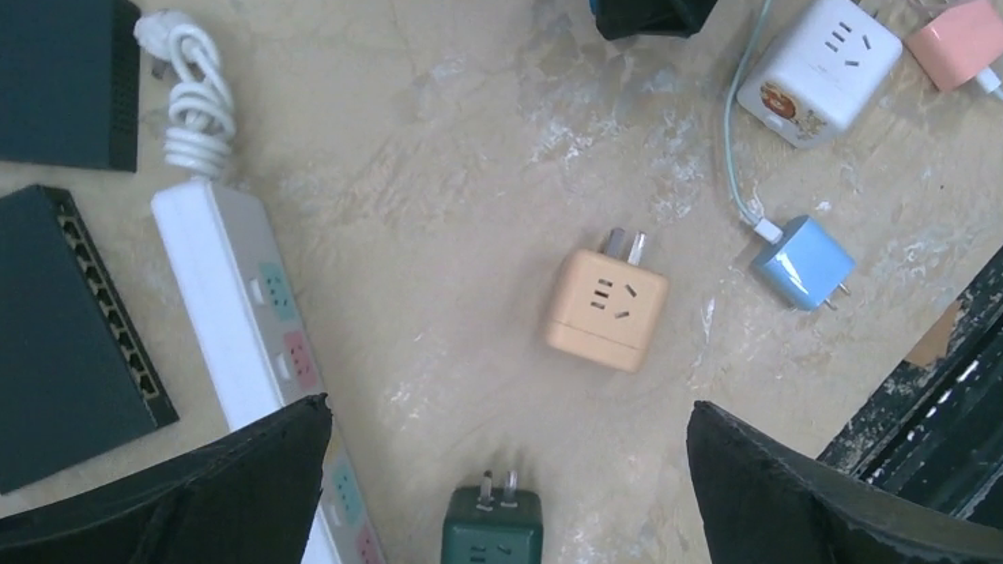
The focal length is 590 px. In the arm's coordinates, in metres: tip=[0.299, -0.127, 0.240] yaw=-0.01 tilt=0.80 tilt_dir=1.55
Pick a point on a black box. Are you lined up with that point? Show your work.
Black box: at (60, 394)
Where the gripper would land if it went straight down: (520, 336)
Error right in the picture ~ -0.271 m
Error up in the picture ~ -0.034 m
Picture right, in the arm's axes = (cos(yaw), sin(yaw)) = (cos(-0.01), sin(-0.01)) = (1.000, -0.010)
Picture up, in the arm's axes = (-sin(yaw), cos(yaw)) = (0.010, 1.000)
Move = error right * picture right + error up * picture up = -0.271 * (1.000, -0.010) + (-0.034) * (0.010, 1.000) = (-0.271, -0.031) m
New position = tip + move = (0.299, -0.127) + (-0.271, -0.031) = (0.028, -0.158) m
Length of the move = sqrt((-0.271)**2 + (-0.031)**2) = 0.273 m
Lined up (within 0.02 m)? 0.273 >= 0.02, so no
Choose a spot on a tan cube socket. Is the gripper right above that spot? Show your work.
Tan cube socket: at (613, 294)
Where the gripper would land if it went straight down: (520, 336)
Error right in the picture ~ 0.051 m
Error up in the picture ~ 0.027 m
Picture right, in the arm's axes = (cos(yaw), sin(yaw)) = (cos(-0.01), sin(-0.01)) = (1.000, -0.010)
Picture up, in the arm's axes = (-sin(yaw), cos(yaw)) = (0.010, 1.000)
Move = error right * picture right + error up * picture up = 0.051 * (1.000, -0.010) + 0.027 * (0.010, 1.000) = (0.051, 0.026) m
New position = tip + move = (0.299, -0.127) + (0.051, 0.026) = (0.350, -0.101) m
Length of the move = sqrt(0.051**2 + 0.026**2) = 0.057 m
Lined up (within 0.02 m)? 0.057 >= 0.02, so no
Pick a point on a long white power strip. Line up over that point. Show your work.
Long white power strip: at (215, 230)
Where the gripper would land if it went straight down: (520, 336)
Error right in the picture ~ -0.149 m
Error up in the picture ~ 0.058 m
Picture right, in the arm's axes = (cos(yaw), sin(yaw)) = (cos(-0.01), sin(-0.01)) = (1.000, -0.010)
Picture up, in the arm's axes = (-sin(yaw), cos(yaw)) = (0.010, 1.000)
Move = error right * picture right + error up * picture up = -0.149 * (1.000, -0.010) + 0.058 * (0.010, 1.000) = (-0.148, 0.059) m
New position = tip + move = (0.299, -0.127) + (-0.148, 0.059) = (0.151, -0.068) m
Length of the move = sqrt((-0.148)**2 + 0.059**2) = 0.159 m
Lined up before moving (within 0.02 m)? 0.159 >= 0.02, so no
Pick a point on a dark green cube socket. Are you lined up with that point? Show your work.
Dark green cube socket: at (493, 540)
Where the gripper would land if it went straight down: (520, 336)
Error right in the picture ~ -0.014 m
Error up in the picture ~ -0.109 m
Picture right, in the arm's axes = (cos(yaw), sin(yaw)) = (cos(-0.01), sin(-0.01)) = (1.000, -0.010)
Picture up, in the arm's axes = (-sin(yaw), cos(yaw)) = (0.010, 1.000)
Move = error right * picture right + error up * picture up = -0.014 * (1.000, -0.010) + (-0.109) * (0.010, 1.000) = (-0.015, -0.109) m
New position = tip + move = (0.299, -0.127) + (-0.015, -0.109) = (0.284, -0.236) m
Length of the move = sqrt((-0.015)**2 + (-0.109)**2) = 0.110 m
Lined up (within 0.02 m)? 0.110 >= 0.02, so no
